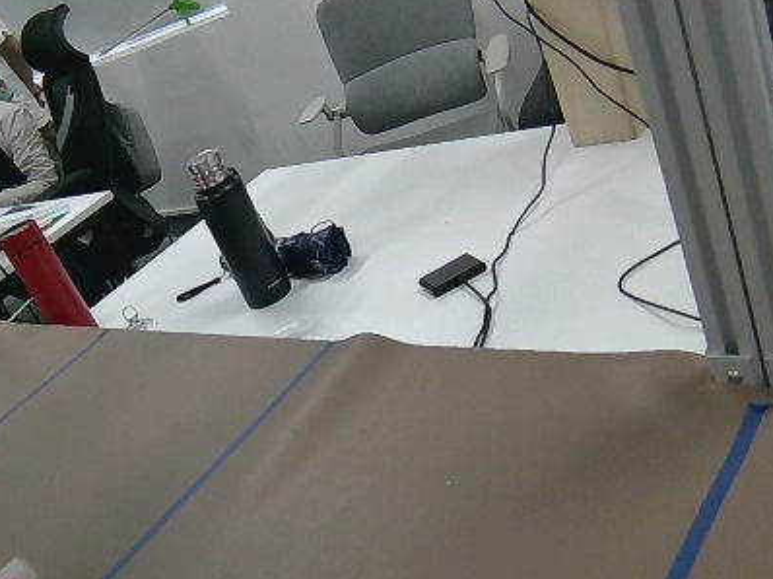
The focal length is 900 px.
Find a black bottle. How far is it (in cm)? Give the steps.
Location: (226, 206)
Edges: (199, 154), (275, 301)
Size in the image = sqrt((275 - 199)^2 + (301 - 154)^2) = 165 px
Actual size: about 23.0 cm
Distance = focal length * actual size / size in the image = 900 * 23.0 / 165 = 125.5 cm
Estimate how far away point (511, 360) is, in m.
0.72
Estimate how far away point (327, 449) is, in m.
0.73
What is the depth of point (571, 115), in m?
1.24
